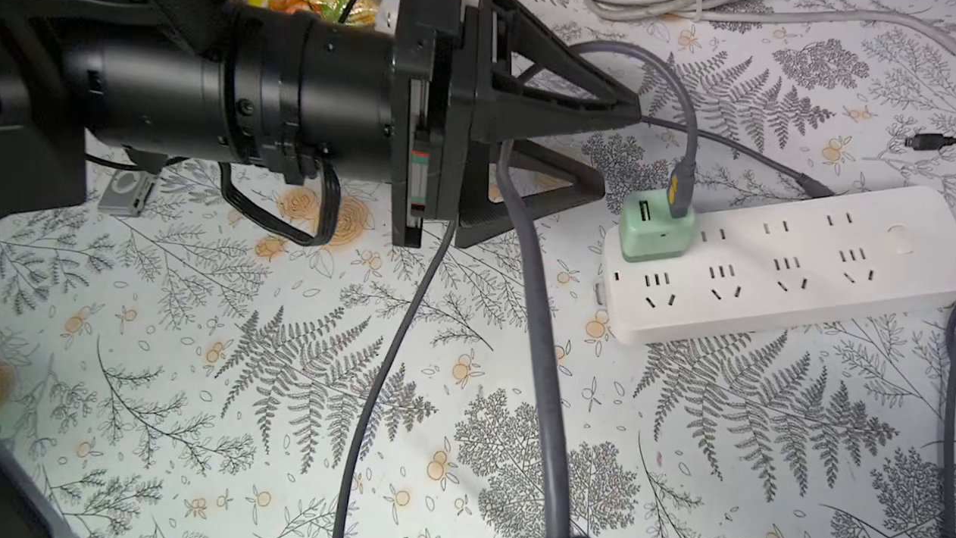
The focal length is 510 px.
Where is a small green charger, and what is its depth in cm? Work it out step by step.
Pixel: (653, 235)
Edges: (619, 228), (696, 220)
Size in the image = sqrt((696 - 619)^2 + (228 - 220)^2) = 77 px
Actual size: about 4.6 cm
Distance from the camera = focal length * actual size / size in the image = 510 * 4.6 / 77 = 30.5 cm
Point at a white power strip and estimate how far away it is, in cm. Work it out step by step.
Pixel: (860, 254)
Edges: (781, 203), (796, 325)
Size in the image = sqrt((796 - 781)^2 + (325 - 203)^2) = 123 px
Actual size: about 7.7 cm
Distance from the camera = focal length * actual size / size in the image = 510 * 7.7 / 123 = 31.9 cm
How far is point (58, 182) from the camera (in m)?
0.170
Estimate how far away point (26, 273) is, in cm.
39.8
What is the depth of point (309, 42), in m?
0.190
